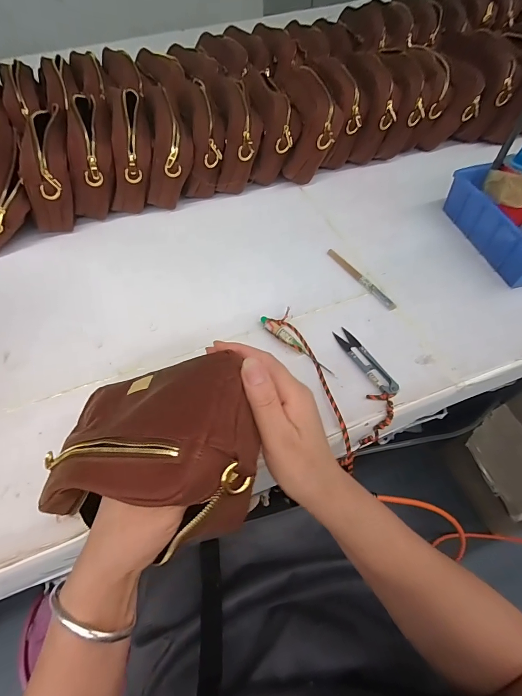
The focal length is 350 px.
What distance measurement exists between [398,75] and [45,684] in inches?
31.69

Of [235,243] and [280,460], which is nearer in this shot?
[280,460]

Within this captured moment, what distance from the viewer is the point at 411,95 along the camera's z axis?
55.7 cm

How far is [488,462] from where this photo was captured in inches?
31.72

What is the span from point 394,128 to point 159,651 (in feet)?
2.68

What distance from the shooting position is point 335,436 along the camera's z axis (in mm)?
363

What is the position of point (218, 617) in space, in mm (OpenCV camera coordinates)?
(-49, 306, 395)

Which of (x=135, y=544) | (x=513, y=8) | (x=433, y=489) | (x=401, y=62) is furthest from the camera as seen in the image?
(x=433, y=489)

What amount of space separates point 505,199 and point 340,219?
24.5 cm

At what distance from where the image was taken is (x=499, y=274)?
47.7 cm

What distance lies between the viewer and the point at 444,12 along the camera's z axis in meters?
0.78

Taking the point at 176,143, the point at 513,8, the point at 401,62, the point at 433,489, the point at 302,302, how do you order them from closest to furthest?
the point at 302,302 < the point at 176,143 < the point at 401,62 < the point at 513,8 < the point at 433,489

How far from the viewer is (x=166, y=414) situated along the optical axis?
0.23 meters

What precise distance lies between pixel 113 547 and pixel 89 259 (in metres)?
0.43

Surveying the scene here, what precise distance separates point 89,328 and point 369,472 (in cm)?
108.0

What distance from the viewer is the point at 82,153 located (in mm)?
485

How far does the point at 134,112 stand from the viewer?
0.52 metres

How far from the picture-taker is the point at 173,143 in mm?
508

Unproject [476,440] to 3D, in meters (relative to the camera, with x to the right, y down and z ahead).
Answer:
(0.512, 0.220, 0.826)

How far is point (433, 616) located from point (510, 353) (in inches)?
14.84

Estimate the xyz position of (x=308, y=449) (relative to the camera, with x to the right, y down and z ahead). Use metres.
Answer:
(0.033, 0.070, 0.240)

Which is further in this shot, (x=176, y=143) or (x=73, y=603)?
(x=176, y=143)
